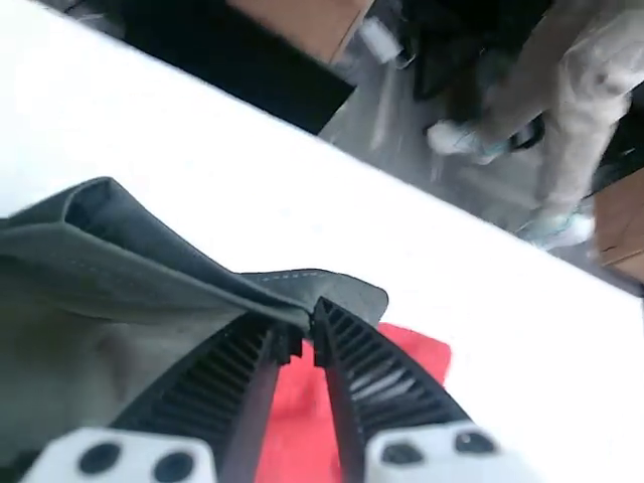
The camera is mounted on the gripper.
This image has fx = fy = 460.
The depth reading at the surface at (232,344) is 112mm.
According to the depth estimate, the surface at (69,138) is 351mm from the camera.
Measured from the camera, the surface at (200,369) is 102mm away.
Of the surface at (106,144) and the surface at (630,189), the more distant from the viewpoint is the surface at (630,189).
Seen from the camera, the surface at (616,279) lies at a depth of 1740mm.
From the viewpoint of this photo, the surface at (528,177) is 1813mm away.
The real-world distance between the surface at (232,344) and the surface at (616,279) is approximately 2002mm.
